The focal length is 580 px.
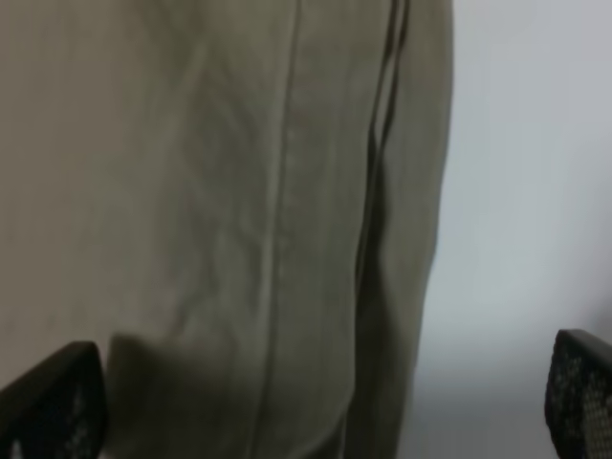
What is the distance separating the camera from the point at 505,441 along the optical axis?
0.571 feet

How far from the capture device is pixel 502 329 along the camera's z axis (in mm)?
167

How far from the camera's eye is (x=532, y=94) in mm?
155

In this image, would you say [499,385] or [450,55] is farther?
[499,385]

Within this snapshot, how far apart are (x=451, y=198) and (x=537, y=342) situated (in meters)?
0.050

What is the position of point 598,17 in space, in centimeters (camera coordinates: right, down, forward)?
(7.5, -5.5, 15.2)

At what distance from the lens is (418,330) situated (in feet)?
0.516

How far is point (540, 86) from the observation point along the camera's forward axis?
15.5cm

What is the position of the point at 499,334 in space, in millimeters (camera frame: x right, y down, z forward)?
(55, 30, 168)

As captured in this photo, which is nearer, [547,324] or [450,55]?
[450,55]

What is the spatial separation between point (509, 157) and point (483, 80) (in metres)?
0.022

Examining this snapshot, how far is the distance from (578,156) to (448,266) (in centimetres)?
4.5

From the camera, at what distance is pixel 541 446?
0.573ft

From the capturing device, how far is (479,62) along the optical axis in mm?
153

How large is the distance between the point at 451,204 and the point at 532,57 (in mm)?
43

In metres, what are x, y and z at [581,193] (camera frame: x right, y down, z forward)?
(0.075, -0.010, 0.160)

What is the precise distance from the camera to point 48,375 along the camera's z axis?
0.094 metres

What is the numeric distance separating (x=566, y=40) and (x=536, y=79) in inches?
0.48

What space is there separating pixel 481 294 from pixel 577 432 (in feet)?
0.208

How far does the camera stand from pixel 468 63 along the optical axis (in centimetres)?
15.3

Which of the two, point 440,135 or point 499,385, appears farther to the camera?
point 499,385
